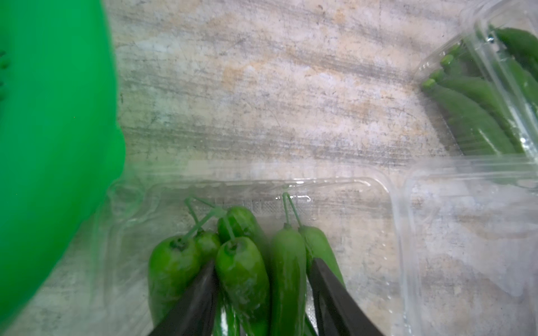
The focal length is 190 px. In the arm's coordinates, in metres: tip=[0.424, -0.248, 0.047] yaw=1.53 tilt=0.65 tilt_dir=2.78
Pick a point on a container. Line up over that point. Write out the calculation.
Container: at (475, 126)
Where the gripper would land: (266, 270)
Gap right in the image ~ 0.169 m
Gap up in the image ~ 0.083 m
Image right, in the arm's axes = (cos(yaw), sin(yaw)) = (cos(1.53), sin(1.53)) = (0.041, 0.999)
Image up, in the arm's axes = (-sin(yaw), cos(yaw)) = (-0.999, 0.041)
Move = gap right * image right + gap up * image up = 0.169 * (0.041, 0.999) + 0.083 * (-0.999, 0.041) = (-0.076, 0.172) m
Goal = tip + move = (0.424, -0.248) + (-0.076, 0.172) = (0.348, -0.076) m
Length of the move = sqrt((-0.076)**2 + 0.172**2) = 0.188 m
Lined up to begin with (within 0.02 m)? 0.188 >= 0.02, so no
